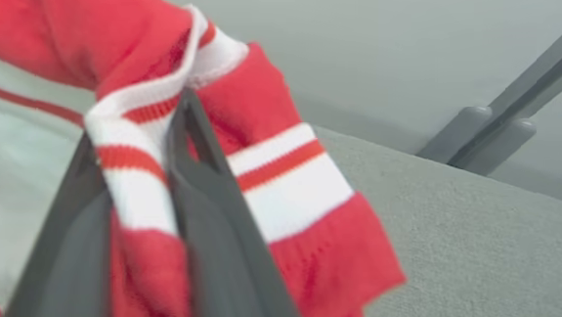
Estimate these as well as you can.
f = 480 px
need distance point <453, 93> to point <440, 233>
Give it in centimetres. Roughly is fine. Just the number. 37
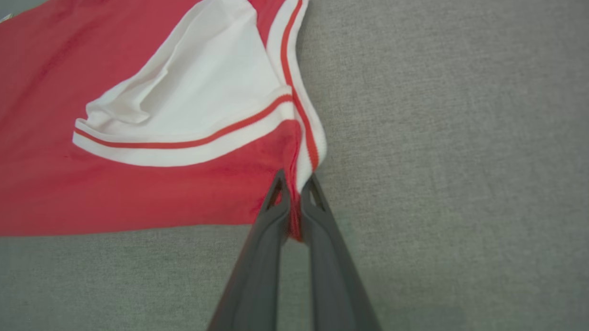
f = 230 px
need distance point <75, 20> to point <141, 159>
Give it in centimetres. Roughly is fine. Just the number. 16
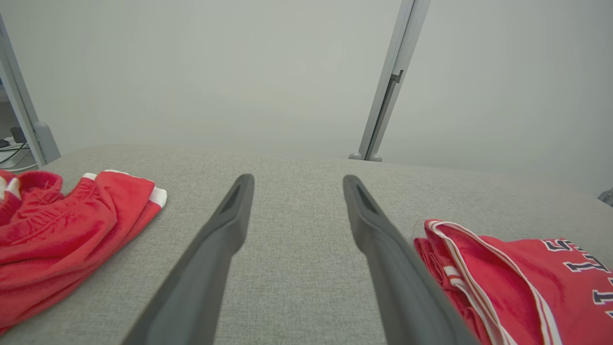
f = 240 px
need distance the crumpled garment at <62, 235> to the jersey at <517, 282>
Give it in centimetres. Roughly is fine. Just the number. 39
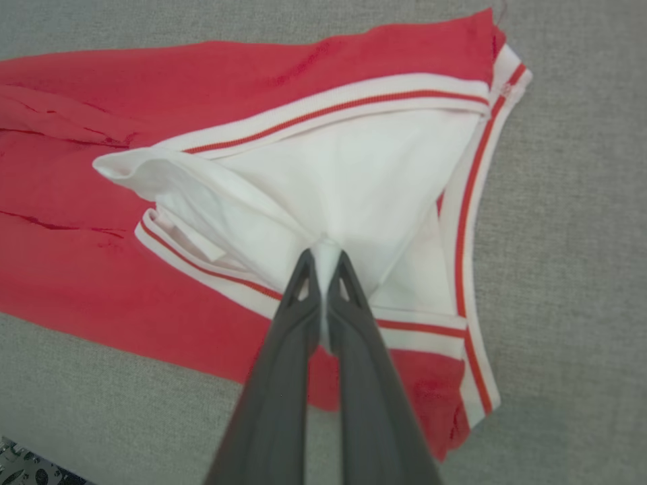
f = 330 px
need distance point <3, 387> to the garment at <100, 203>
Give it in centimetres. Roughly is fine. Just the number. 15
